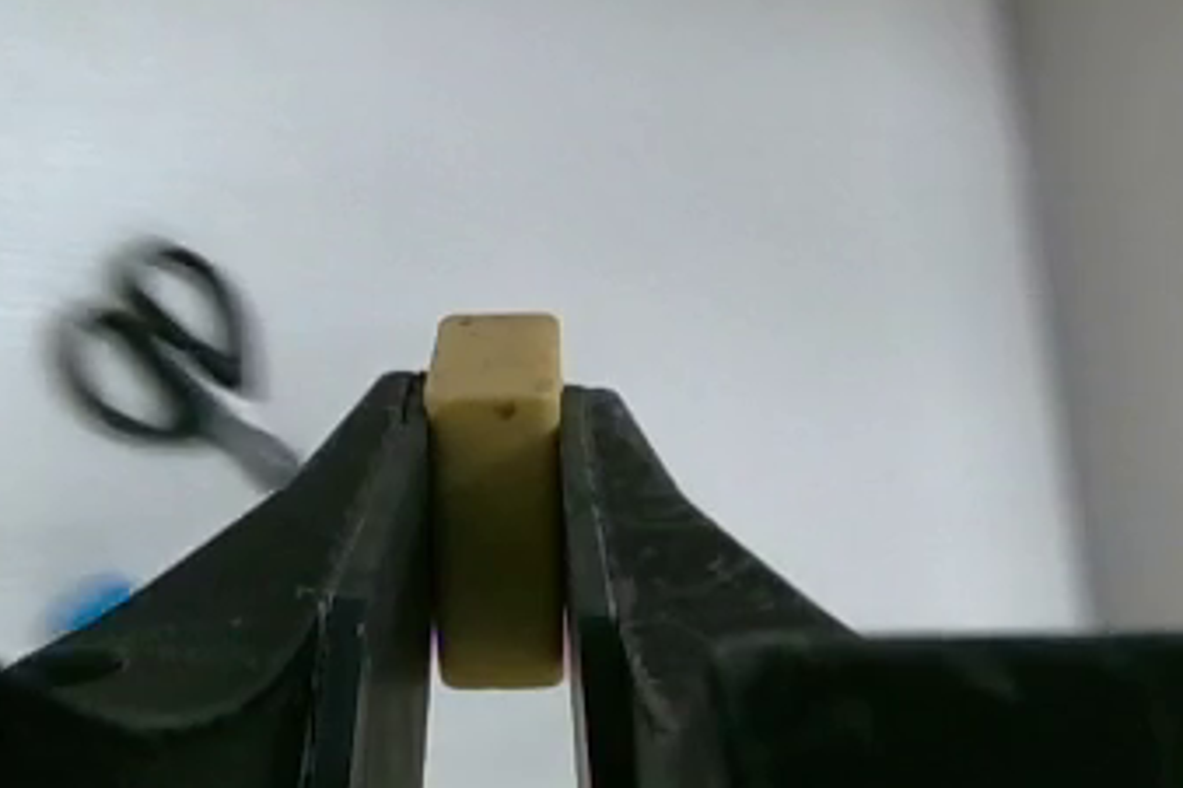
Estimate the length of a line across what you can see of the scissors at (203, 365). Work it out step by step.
Real size ≈ 5.7 cm
Opposite edges: (129, 440), (246, 324)
Size in the image = √((246 - 129)² + (440 - 324)²) = 165 px
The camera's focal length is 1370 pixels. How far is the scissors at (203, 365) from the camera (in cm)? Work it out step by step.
Depth = focal length × real size / size in the image = 1370 × 5.7 / 165 = 47.3 cm
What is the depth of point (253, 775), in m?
0.056
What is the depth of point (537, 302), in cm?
57.6
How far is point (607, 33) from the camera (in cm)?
63.5
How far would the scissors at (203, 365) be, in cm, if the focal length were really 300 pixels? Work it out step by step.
Depth = focal length × real size / size in the image = 300 × 5.7 / 165 = 10.4 cm
